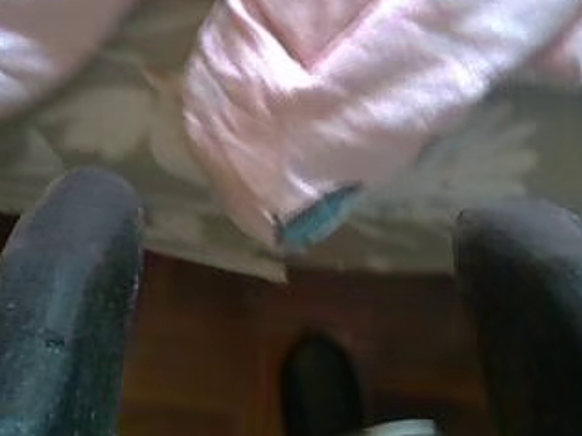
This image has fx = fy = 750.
The distance from the camera to the surface at [74, 317] is 6.5 cm.
As for the surface at [314, 414] and the surface at [201, 103], the farther away is the surface at [314, 414].
Comparing the surface at [137, 227] with the surface at [417, 102], the object at greater depth is the surface at [417, 102].
The range from the camera to the surface at [91, 302] is 6.8 cm.
The straight-line distance between the surface at [91, 302] and the surface at [201, 103] is 16.5 cm.
Measured point to point, the surface at [505, 258] and the surface at [74, 317] are 5.0 cm apart.
